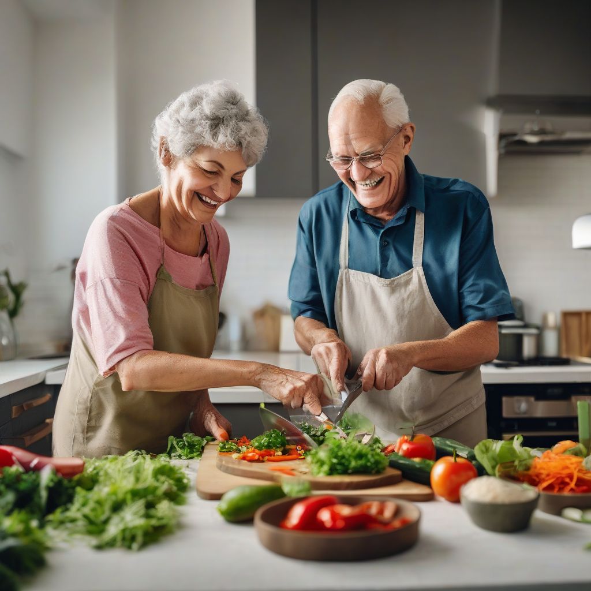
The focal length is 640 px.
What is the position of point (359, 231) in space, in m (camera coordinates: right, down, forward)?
(0.21, -0.21, 2.12)

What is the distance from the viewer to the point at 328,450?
138cm

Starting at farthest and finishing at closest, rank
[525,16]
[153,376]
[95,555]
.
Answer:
[525,16] → [153,376] → [95,555]

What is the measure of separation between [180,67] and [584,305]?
280cm

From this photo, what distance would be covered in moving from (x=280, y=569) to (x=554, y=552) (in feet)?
1.45

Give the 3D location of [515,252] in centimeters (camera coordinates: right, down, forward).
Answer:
(136, -27, 399)

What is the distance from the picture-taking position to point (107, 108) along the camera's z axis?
3.51 meters

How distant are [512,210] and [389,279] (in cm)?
223

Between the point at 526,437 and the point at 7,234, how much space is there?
2888 mm

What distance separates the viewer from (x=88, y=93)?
3.54 meters

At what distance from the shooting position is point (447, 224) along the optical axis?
2033 mm

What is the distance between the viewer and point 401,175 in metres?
2.07

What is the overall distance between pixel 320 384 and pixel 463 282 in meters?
0.63

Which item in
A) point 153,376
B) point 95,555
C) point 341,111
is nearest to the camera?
point 95,555

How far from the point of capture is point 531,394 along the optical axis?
3105mm

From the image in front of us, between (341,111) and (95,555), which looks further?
(341,111)

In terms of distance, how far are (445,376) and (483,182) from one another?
1.79 metres

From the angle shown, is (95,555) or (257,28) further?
(257,28)

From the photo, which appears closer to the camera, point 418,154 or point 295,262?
point 295,262

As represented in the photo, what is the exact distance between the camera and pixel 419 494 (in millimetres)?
1307

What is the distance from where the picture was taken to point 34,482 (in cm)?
116

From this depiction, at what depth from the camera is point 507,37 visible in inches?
135

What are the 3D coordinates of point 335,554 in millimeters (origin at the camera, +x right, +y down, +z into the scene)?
(60, 395, 979)
